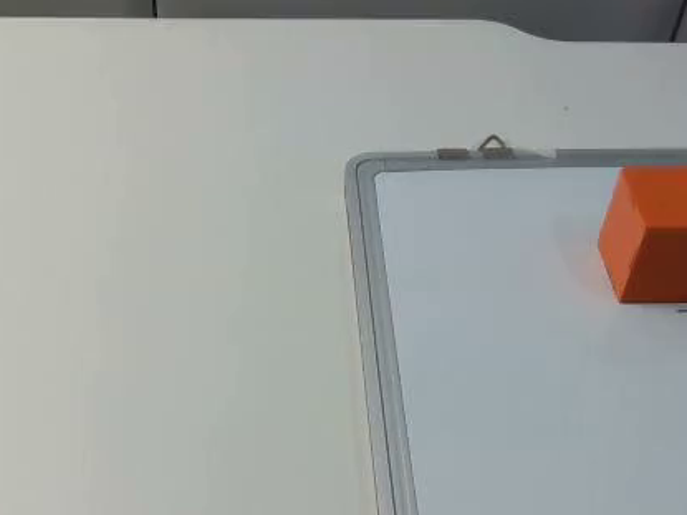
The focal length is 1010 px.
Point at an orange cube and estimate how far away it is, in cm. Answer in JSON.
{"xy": [671, 234], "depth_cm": 49.5}
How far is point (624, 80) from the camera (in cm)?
68.8
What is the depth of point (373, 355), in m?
0.517
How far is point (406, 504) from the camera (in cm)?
45.5
